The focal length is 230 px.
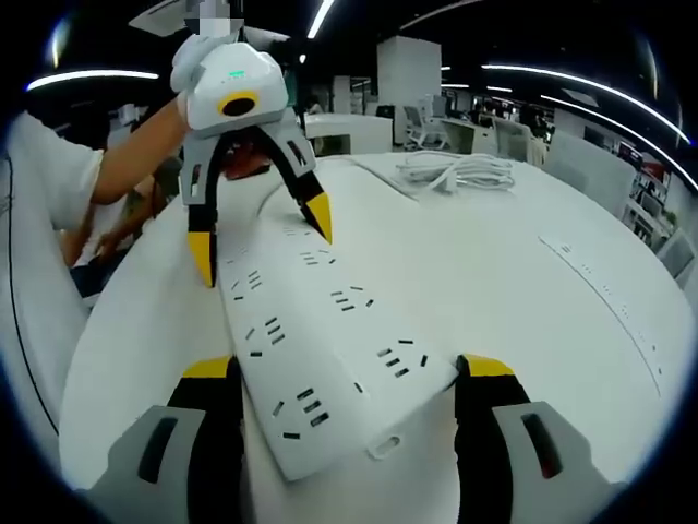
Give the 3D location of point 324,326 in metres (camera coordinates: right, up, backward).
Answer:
(-0.012, -0.032, -0.109)

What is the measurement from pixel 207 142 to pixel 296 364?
172mm

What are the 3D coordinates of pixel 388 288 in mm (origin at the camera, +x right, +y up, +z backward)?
(30, -21, -174)

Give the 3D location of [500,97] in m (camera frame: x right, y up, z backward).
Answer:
(3.337, 3.616, -3.278)

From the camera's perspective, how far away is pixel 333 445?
0.067 m

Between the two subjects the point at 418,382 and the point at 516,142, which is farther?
the point at 516,142

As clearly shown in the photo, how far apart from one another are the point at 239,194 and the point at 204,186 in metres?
0.236

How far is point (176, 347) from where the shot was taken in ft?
0.424

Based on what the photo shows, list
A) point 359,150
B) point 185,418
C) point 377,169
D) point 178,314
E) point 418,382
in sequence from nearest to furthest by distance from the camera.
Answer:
point 185,418 < point 418,382 < point 178,314 < point 377,169 < point 359,150

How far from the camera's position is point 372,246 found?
0.220m

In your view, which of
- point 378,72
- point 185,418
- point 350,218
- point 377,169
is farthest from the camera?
point 378,72

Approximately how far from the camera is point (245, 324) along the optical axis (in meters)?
0.117

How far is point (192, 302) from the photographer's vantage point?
166 millimetres

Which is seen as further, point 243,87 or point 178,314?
point 178,314

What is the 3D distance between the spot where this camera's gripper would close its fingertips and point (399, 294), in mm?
58

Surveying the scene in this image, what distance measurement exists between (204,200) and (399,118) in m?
4.476

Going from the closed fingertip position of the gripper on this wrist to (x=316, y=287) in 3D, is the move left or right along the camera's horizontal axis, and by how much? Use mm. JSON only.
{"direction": "left", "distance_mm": 30}

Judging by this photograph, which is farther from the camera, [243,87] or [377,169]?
[377,169]

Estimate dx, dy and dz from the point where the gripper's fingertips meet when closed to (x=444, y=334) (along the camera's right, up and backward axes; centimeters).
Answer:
(5.2, 0.7, -1.0)

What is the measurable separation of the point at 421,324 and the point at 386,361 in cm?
6.0

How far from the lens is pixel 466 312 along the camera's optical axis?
15.0cm

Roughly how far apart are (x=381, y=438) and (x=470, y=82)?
241.21 inches

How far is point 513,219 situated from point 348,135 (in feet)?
6.211

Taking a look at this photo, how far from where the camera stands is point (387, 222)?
0.256m

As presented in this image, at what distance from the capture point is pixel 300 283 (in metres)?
0.135

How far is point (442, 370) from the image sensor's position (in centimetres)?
9.3

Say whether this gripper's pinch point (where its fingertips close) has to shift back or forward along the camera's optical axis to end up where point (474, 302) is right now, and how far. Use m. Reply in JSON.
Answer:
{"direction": "forward", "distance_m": 0.028}
